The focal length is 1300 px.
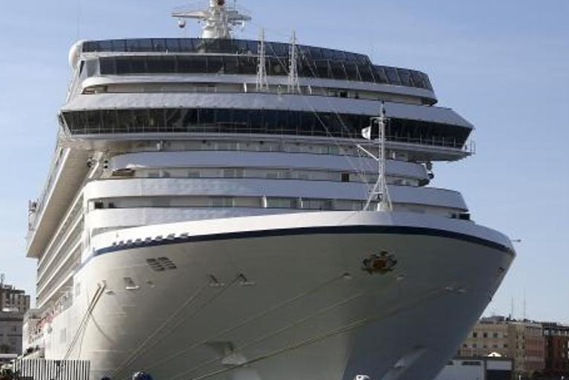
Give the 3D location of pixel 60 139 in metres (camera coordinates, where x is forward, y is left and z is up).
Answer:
(40.27, 6.94, 1.55)

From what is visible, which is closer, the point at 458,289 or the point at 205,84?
the point at 458,289

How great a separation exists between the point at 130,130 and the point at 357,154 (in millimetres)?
6385

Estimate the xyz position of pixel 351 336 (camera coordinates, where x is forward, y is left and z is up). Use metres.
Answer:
(28.68, -1.47, -3.22)

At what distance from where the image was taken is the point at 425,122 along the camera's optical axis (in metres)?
37.4

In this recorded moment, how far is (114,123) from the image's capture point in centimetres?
3637

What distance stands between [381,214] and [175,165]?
320 inches

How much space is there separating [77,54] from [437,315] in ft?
71.3

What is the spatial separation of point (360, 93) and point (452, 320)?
33.2ft

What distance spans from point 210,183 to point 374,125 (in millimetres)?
5257

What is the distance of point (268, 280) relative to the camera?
1125 inches

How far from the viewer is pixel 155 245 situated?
2994cm

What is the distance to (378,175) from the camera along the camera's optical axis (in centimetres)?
3207

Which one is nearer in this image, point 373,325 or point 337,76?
point 373,325

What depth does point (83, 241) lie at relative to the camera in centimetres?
3704

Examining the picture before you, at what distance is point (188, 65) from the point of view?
38.6 m

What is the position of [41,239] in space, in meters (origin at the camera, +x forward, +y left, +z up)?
(62.68, 11.75, -2.38)

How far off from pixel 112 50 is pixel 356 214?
1885cm

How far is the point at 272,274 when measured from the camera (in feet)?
93.2

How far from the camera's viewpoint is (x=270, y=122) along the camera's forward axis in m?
35.3

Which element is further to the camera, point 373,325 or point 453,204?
point 453,204
